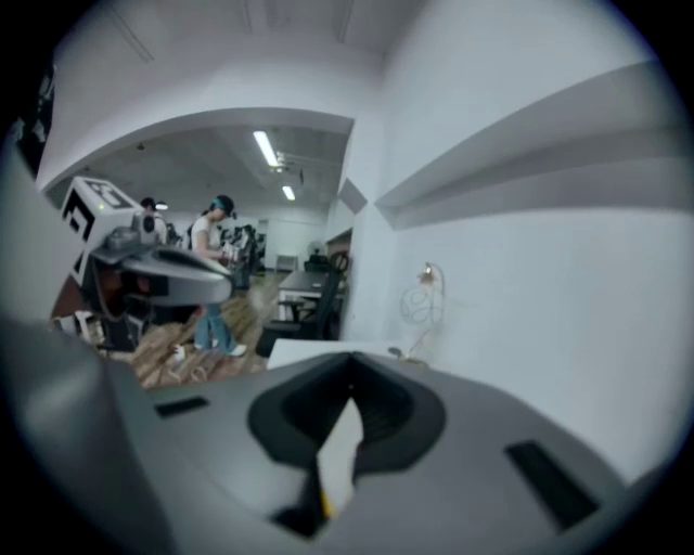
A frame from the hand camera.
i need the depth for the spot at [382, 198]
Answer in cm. approximately 85.9 cm
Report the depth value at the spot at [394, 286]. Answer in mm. approximately 970 mm
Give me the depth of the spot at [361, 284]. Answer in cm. approximately 102.3 cm
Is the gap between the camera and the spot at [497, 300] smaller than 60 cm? yes
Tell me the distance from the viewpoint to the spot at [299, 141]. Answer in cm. approximately 254.5 cm
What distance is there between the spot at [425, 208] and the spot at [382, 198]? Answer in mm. approximately 257 mm
